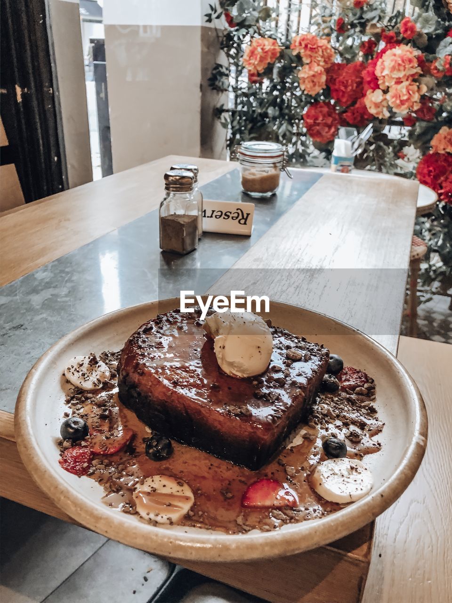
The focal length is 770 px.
Question: How far from the camera would you say the breakfast dish seen at (207, 466) is? Measure in centimetres. No need to be exact. Digits only.
Answer: 48

Question: If you measured from the camera, would pixel (276, 468) or pixel (34, 338) be closer?
Answer: pixel (276, 468)

Question: The breakfast dish seen at (207, 466) is how far from the banana slice seen at (342, 480)? Measure in centimetres. No need to be exact. Digits only.
Answer: 8

Question: Please report how much more distance separates the camera from pixel (349, 340) than from the banana slice seen at (342, 480). Measure in centimetres. No need to be exact. Digits only.
Answer: 13

